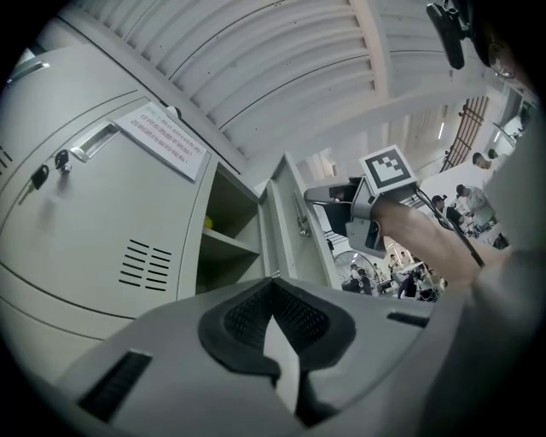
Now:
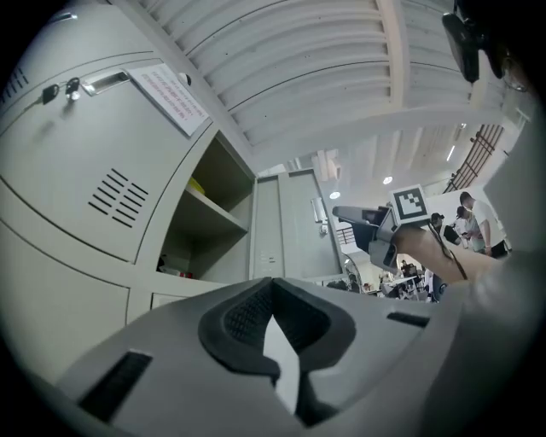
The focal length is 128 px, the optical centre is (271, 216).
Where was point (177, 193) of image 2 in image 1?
[197, 242]
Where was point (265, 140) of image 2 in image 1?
[259, 152]
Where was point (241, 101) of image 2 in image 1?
[230, 118]
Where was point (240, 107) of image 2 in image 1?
[230, 124]
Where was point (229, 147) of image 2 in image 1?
[232, 177]
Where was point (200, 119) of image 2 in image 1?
[199, 156]
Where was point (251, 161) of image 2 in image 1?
[248, 177]
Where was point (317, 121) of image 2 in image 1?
[307, 126]
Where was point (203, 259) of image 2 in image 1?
[220, 283]
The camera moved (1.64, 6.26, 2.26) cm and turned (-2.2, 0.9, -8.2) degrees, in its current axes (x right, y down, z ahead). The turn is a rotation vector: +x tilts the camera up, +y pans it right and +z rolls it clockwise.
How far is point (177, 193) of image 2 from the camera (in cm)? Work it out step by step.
Same point in image 1: (197, 242)
Lens distortion: too large to triangulate
Estimated depth ≈ 20.0 cm
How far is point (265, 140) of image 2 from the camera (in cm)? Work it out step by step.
Same point in image 1: (259, 152)
Lens distortion: too large to triangulate
Estimated depth ≈ 142.7 cm
